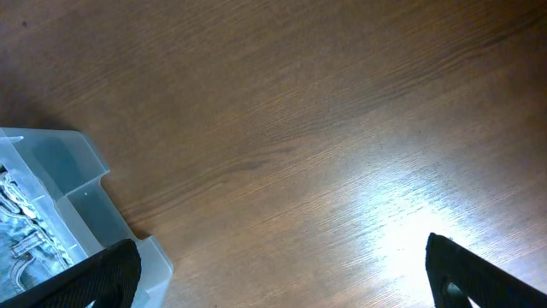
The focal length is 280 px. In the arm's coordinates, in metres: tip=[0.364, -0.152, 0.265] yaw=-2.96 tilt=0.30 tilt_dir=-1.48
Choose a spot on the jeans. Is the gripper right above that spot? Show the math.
Jeans: at (35, 259)
Going straight down, the gripper lands at: (266, 152)
Offset right in the picture ≈ -0.236 m
Offset up in the picture ≈ -0.100 m
Picture right, in the arm's axes = (cos(yaw), sin(yaw)) = (cos(-2.96), sin(-2.96)) = (-0.984, -0.181)
Picture up, in the arm's axes = (-sin(yaw), cos(yaw)) = (0.181, -0.984)
Move = offset right * picture right + offset up * picture up = -0.236 * (-0.984, -0.181) + (-0.100) * (0.181, -0.984) = (0.214, 0.141) m
Target = tip + move = (0.364, -0.152) + (0.214, 0.141) = (0.578, -0.011) m
Length of the move = sqrt(0.214^2 + 0.141^2) = 0.256 m
Lined up (within 0.02 m)? 0.256 >= 0.02, so no
